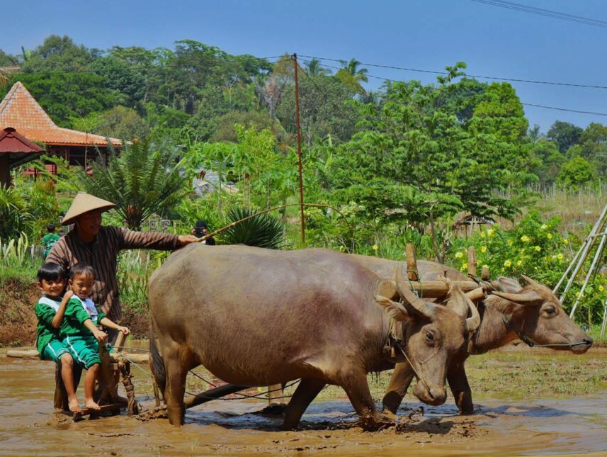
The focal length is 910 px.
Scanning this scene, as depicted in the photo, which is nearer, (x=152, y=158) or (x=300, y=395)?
(x=300, y=395)

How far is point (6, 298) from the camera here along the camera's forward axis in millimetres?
13632

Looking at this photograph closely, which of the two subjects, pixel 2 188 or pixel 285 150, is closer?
pixel 2 188

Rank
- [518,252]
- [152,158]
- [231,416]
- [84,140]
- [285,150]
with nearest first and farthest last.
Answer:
[231,416]
[518,252]
[152,158]
[84,140]
[285,150]

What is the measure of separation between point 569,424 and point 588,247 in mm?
6464

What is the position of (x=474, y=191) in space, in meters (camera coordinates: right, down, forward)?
(3.14, -0.68, 16.71)

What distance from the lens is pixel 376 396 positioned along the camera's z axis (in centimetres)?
880

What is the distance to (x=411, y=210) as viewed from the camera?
16.9m

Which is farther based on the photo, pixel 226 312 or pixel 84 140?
pixel 84 140

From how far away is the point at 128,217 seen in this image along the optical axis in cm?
1783

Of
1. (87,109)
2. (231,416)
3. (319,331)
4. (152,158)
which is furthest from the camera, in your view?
(87,109)

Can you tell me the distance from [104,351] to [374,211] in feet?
34.2

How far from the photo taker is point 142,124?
49827 millimetres

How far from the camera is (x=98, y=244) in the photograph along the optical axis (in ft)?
25.0

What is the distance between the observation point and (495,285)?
312 inches

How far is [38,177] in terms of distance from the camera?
30535 mm

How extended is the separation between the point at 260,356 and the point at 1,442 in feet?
6.52

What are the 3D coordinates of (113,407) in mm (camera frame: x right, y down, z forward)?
(-1573, 1479, 7496)

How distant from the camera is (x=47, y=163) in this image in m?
37.8

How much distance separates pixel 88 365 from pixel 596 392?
4771 mm

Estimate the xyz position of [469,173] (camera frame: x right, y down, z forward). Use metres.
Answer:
(2.98, -0.99, 16.34)

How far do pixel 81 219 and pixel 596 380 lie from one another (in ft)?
18.0

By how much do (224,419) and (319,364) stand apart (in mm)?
1567
